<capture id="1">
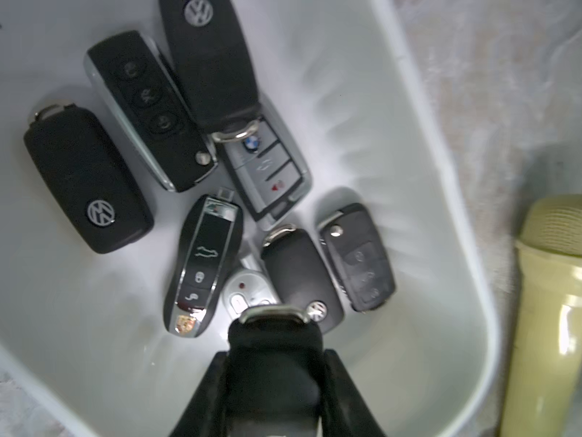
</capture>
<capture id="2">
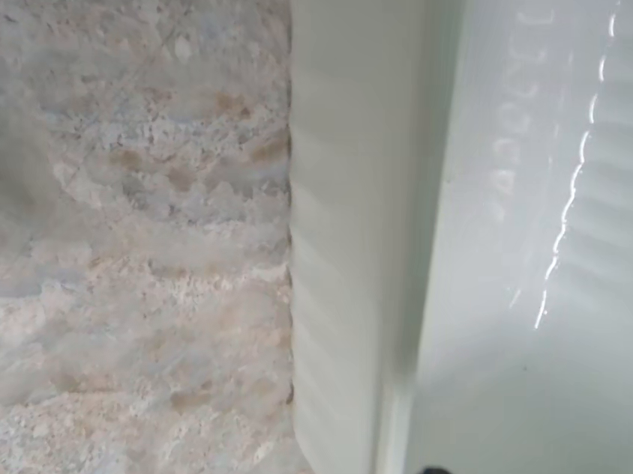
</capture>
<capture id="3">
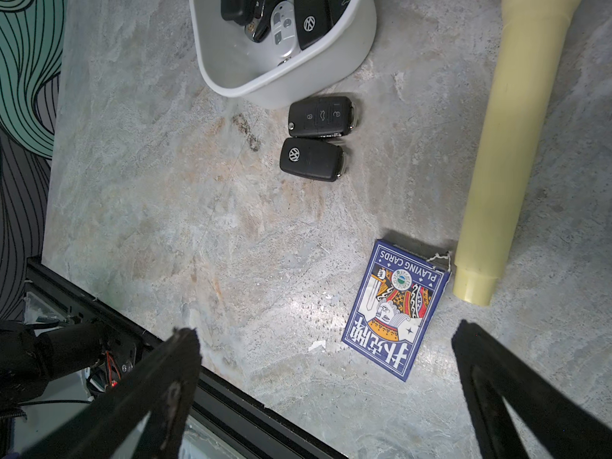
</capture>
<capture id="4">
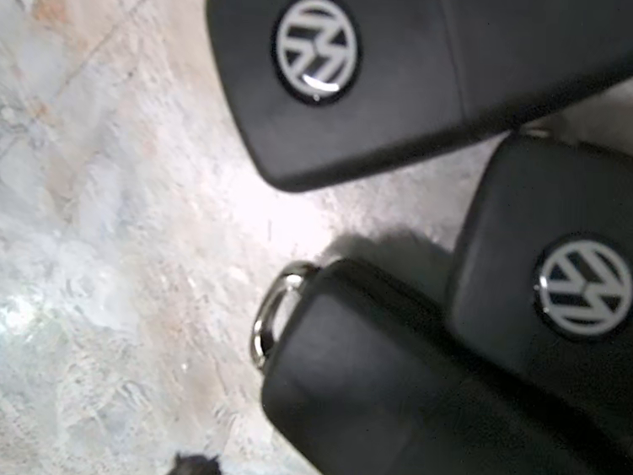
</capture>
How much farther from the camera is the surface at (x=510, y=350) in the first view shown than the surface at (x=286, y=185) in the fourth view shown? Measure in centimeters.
13.2 cm
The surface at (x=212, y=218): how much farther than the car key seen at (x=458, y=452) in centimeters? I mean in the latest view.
3.2 cm
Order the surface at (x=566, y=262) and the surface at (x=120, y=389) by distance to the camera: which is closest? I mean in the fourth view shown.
The surface at (x=566, y=262)
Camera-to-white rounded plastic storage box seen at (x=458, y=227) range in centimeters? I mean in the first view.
10.2 cm
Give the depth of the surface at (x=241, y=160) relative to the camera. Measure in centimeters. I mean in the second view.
15.2 cm
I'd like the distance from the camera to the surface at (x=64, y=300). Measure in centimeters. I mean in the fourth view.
13.6 cm
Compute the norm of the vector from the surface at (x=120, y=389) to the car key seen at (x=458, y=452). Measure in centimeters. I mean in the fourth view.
7.9 cm
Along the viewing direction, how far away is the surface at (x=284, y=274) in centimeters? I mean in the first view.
14.4 cm
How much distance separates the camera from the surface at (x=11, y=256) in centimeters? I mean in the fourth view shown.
14.0 cm
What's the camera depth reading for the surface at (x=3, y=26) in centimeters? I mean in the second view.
9.9 cm
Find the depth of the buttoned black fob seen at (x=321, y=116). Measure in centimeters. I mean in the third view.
24.4 cm
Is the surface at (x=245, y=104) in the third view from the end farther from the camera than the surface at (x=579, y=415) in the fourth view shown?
Yes
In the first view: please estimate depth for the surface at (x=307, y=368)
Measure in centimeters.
7.9 cm
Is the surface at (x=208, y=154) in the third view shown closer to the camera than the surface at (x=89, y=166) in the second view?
No
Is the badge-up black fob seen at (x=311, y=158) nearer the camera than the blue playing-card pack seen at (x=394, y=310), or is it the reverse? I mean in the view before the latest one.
The blue playing-card pack
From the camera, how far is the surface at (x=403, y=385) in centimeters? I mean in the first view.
14.1 cm
